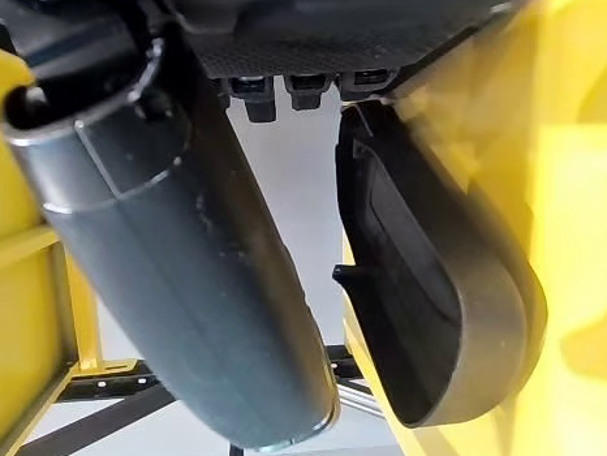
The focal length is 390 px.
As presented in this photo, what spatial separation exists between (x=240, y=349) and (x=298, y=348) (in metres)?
0.01

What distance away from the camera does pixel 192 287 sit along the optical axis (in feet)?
0.19

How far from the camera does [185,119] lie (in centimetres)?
5.0

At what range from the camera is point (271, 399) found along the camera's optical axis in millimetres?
71

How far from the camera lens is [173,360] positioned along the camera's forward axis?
64mm

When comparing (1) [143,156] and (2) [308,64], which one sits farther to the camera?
(2) [308,64]

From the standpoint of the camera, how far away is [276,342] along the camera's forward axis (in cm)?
6.6

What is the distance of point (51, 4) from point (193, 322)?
0.05 metres

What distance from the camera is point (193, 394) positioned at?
69mm

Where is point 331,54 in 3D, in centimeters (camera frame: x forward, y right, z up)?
(6.9, 0.5, 3.1)

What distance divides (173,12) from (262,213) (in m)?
0.03

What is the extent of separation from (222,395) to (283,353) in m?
0.01

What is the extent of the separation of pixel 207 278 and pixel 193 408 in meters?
0.03

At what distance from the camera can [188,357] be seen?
0.209 ft

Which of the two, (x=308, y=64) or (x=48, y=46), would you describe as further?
(x=308, y=64)

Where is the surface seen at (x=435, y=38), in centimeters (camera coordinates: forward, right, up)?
(6.4, 2.1, 3.0)

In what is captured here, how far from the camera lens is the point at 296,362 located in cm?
7.0

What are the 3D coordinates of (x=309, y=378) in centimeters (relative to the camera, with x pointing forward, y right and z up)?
(7.4, 0.1, -2.8)

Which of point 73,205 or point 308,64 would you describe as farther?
point 308,64

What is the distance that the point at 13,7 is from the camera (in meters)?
0.04

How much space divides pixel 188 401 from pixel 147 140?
0.05 m
